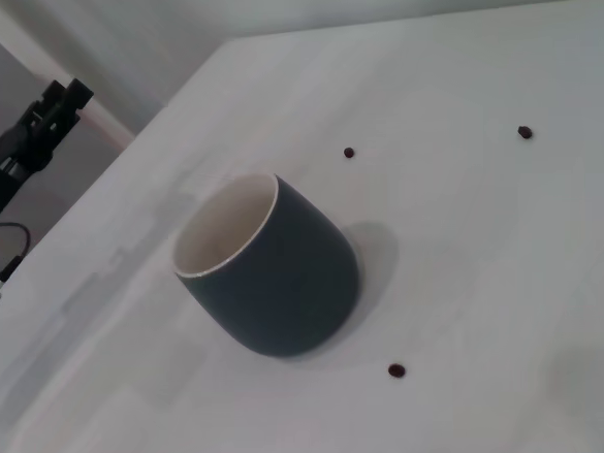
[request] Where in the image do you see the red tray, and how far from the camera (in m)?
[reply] This photo doesn't show any red tray.
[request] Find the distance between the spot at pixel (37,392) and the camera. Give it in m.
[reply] 0.541 metres
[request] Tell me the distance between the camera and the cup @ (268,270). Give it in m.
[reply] 0.339 metres
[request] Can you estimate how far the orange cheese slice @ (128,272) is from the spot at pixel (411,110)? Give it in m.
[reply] I can't find the orange cheese slice in this picture.
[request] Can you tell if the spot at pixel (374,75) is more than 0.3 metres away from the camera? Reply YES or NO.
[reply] YES
